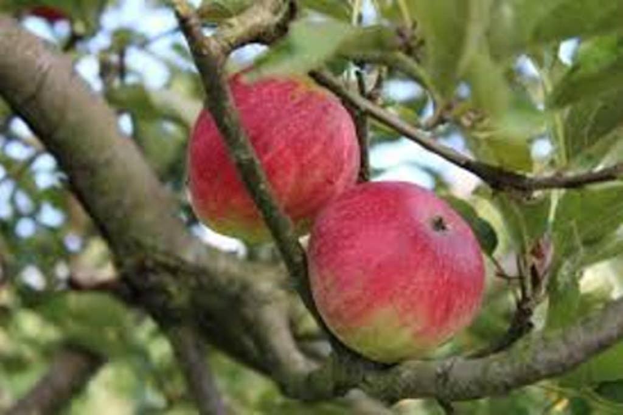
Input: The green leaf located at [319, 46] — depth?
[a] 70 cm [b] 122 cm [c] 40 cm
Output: [a]
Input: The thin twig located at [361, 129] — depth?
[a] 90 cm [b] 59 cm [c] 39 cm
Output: [a]
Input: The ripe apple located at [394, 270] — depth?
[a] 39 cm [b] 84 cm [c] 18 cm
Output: [b]
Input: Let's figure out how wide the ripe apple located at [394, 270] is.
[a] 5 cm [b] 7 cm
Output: [b]
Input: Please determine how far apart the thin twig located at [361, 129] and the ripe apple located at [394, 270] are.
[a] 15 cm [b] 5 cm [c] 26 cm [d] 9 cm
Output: [d]
